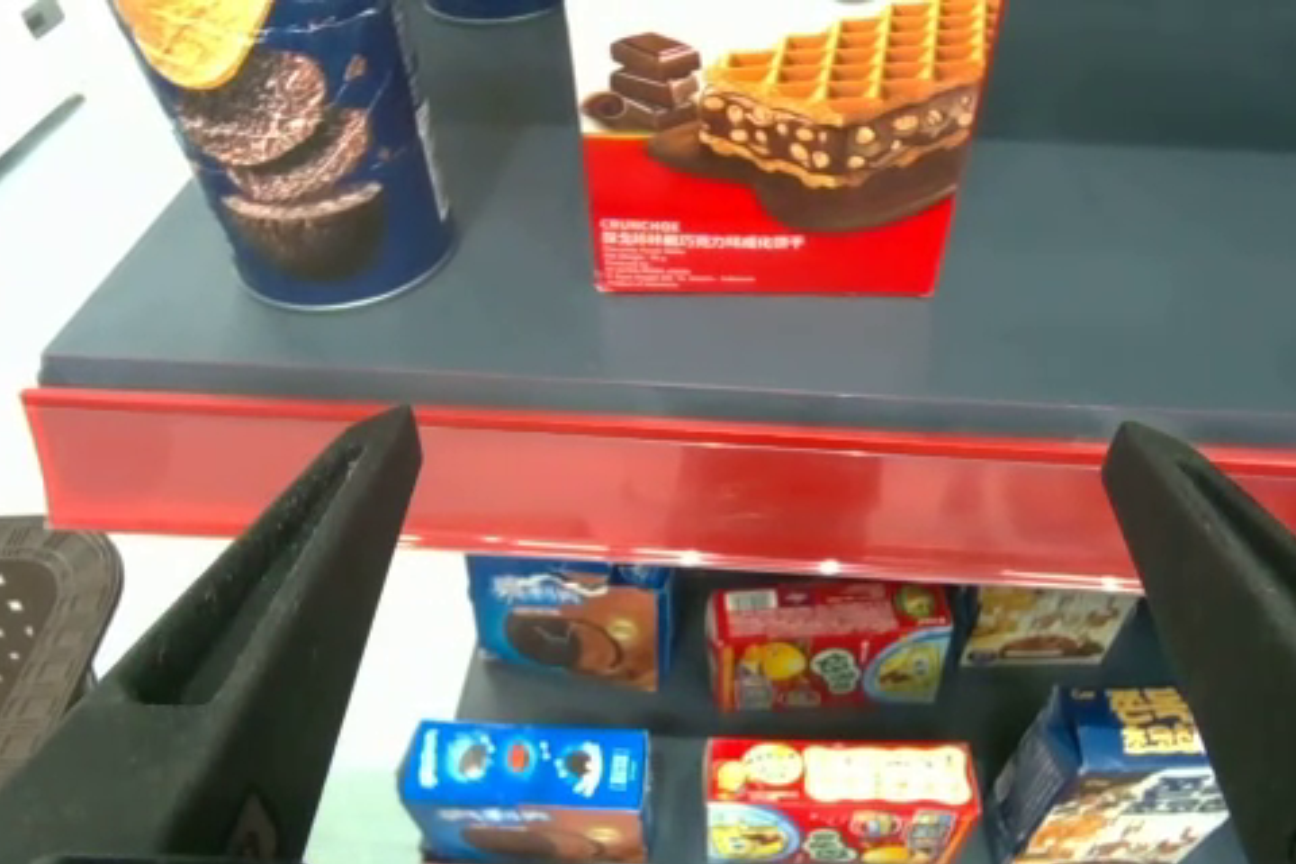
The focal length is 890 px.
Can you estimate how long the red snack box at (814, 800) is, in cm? 14.5 cm
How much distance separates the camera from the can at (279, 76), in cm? 20.5 cm
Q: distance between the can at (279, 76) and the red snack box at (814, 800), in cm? 41.1 cm
